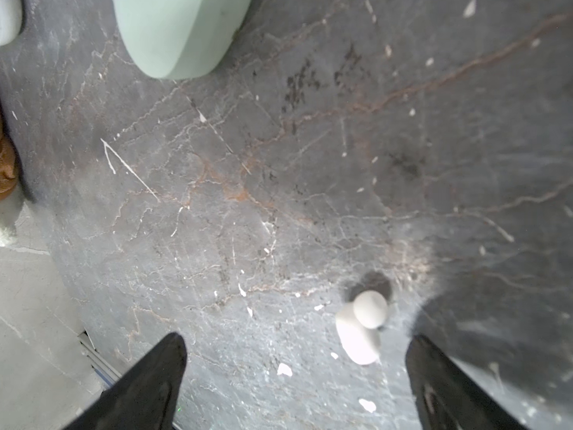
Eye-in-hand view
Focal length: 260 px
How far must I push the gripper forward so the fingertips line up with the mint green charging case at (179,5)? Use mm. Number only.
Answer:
36
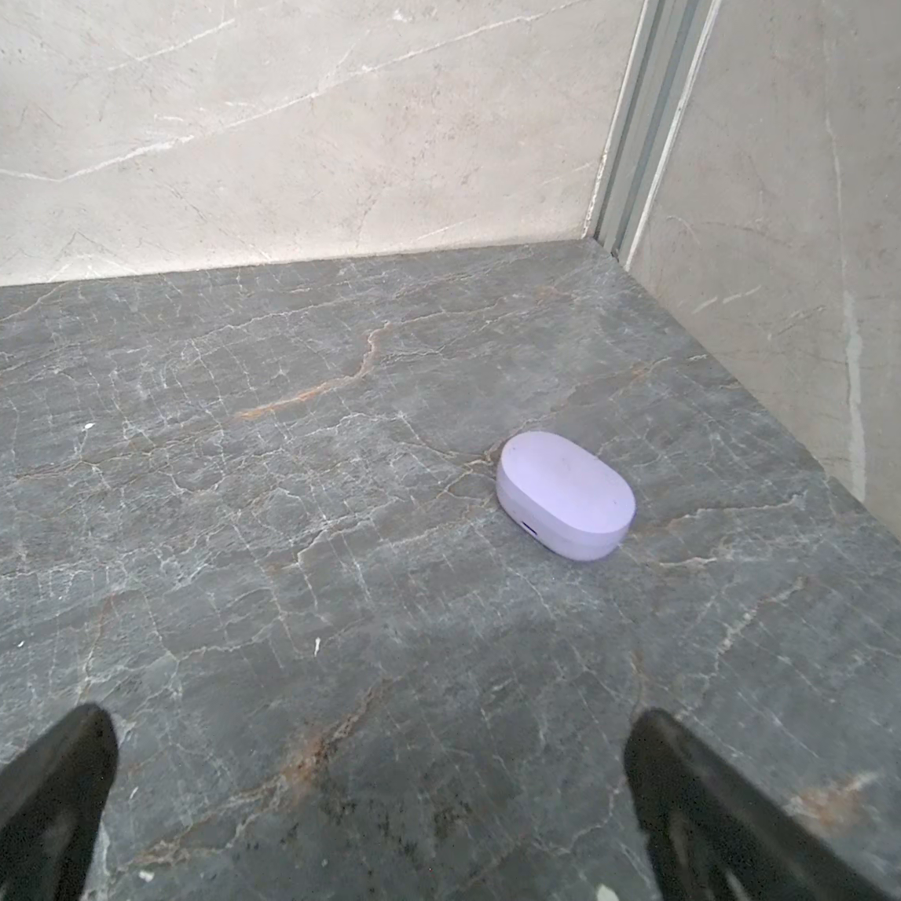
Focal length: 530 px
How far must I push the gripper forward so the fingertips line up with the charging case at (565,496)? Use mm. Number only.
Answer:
123
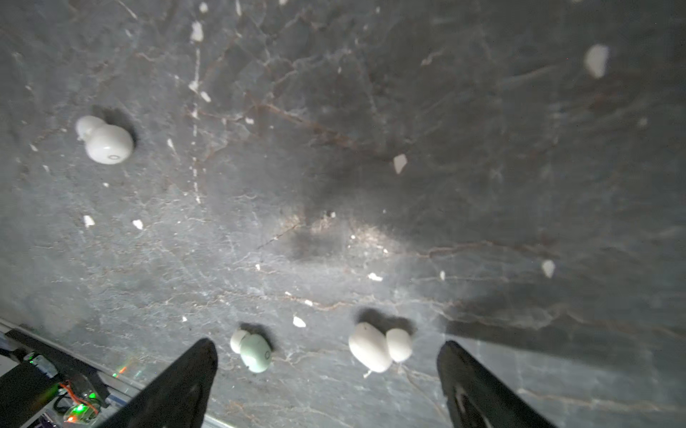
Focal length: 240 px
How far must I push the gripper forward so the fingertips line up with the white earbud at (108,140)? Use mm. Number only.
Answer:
52
